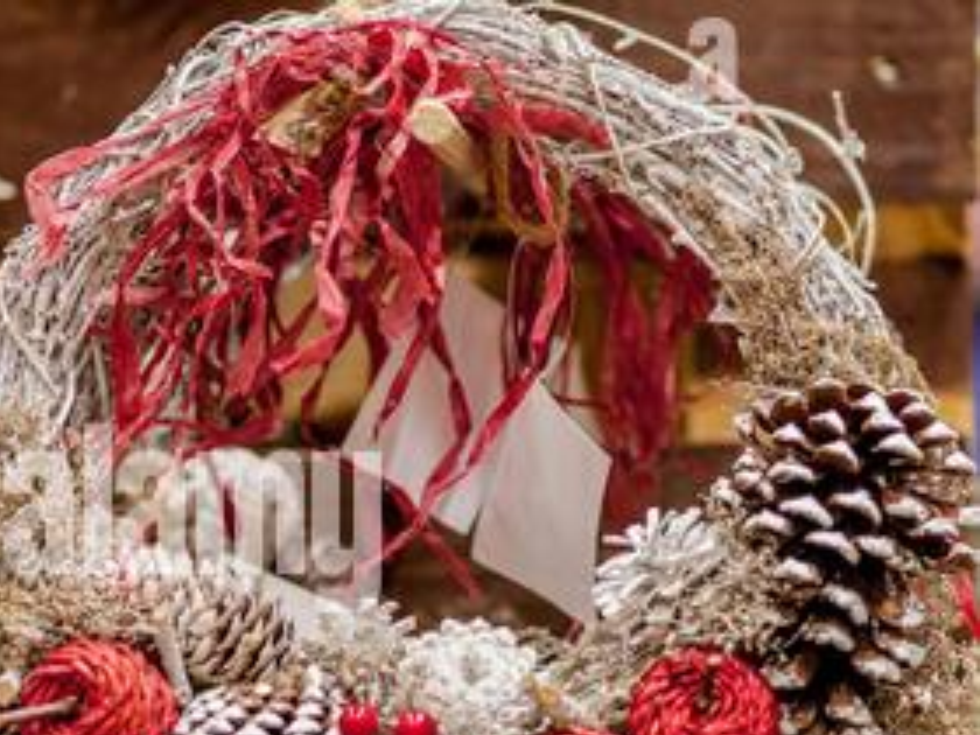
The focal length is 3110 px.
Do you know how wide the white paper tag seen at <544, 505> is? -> ~0.031m.
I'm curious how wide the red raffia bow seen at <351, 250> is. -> ~0.179m.
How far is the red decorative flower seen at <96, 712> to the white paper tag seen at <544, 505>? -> ~0.145m.
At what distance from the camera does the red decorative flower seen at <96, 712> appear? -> ~0.768m.
